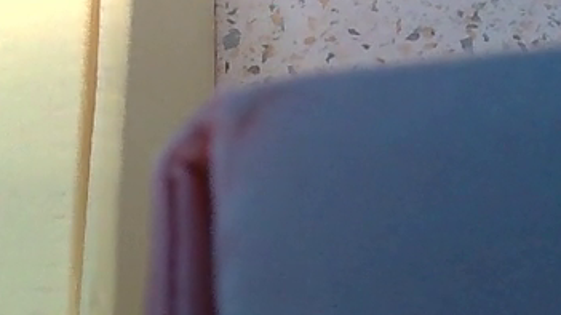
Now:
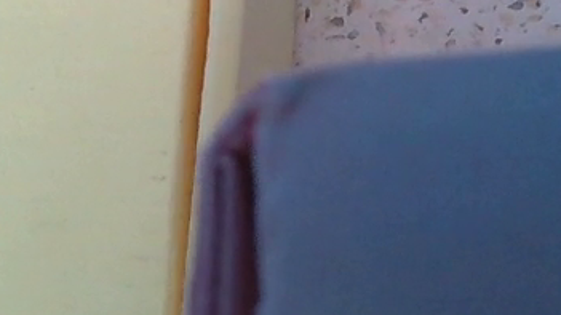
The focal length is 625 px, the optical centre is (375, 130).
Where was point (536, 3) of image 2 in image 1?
[431, 32]
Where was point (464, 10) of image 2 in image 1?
[366, 46]
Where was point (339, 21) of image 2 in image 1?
[255, 69]
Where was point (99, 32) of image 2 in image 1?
[8, 95]
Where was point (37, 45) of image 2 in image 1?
out of view
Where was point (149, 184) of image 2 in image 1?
[51, 222]
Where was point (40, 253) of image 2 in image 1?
out of view
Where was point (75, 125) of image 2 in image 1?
out of view
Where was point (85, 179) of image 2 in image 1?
out of view
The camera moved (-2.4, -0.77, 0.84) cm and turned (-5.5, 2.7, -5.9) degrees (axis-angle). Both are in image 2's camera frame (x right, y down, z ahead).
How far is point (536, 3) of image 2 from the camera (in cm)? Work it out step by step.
In image 1: (431, 32)
Lens distortion: small
Corrected for the turn = (431, 32) rotated by (5.5, -2.7, 5.9) degrees = (415, -25)
Parallax in x = 415 − 536 = -121 px
Pixels from centre = 415 − 375 = 40 px
Depth = (focal length × move right − pixels from centre × move ahead) / parallax = (625 × (-2.4) − 40 × 0.84) / (-121) = (-1500 − 33.6) / (-121) = -1533.6 / (-121) = 12.7 cm
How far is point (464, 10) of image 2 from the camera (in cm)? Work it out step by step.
In image 1: (366, 46)
Lens distortion: small
Corrected for the turn = (366, 46) rotated by (5.5, -2.7, 5.9) degrees = (348, -18)
Parallax in x = 348 − 464 = -116 px
Pixels from centre = 348 − 375 = -27 px
Depth = (focal length × move right − pixels from centre × move ahead) / parallax = (625 × (-2.4) − (-27) × 0.84) / (-116) = (-1500 − (-22.68)) / (-116) = -1477.32 / (-116) = 12.7 cm
